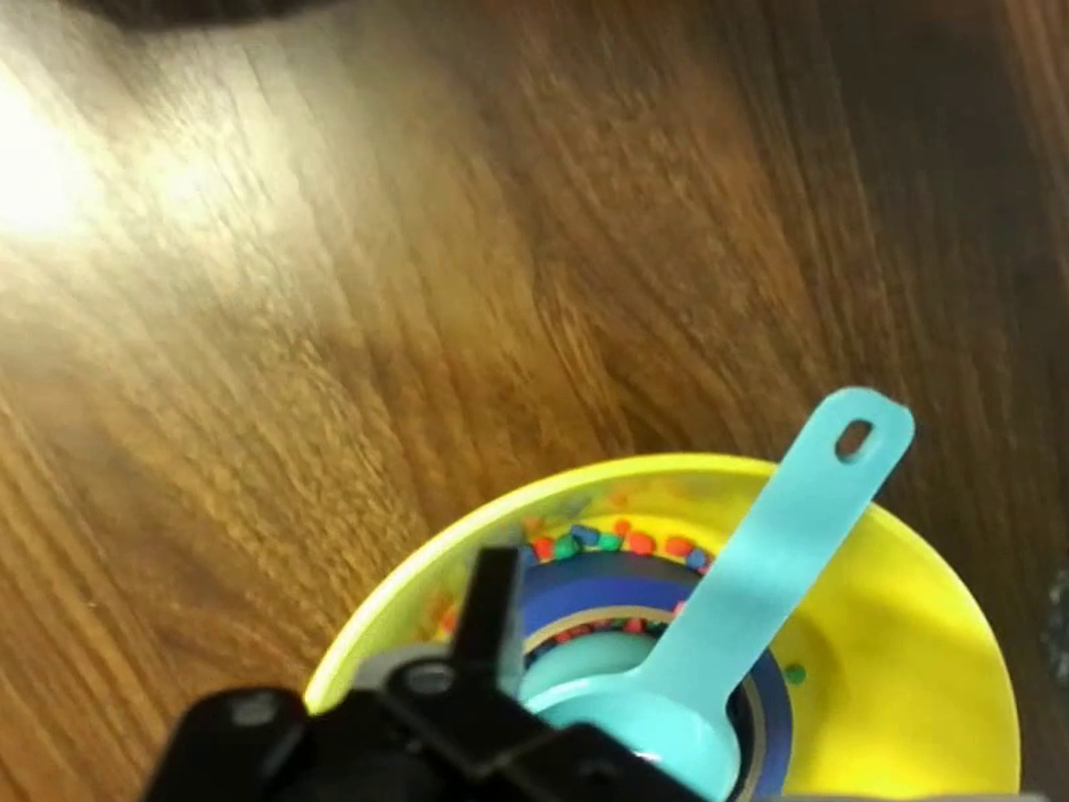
(1) Does the handle at [825, 482] surpass 4.7 cm in width? Yes or no?
Solution: no
(2) What's the biggest dimension of the handle at [825, 482]?
Solution: 8.5 cm
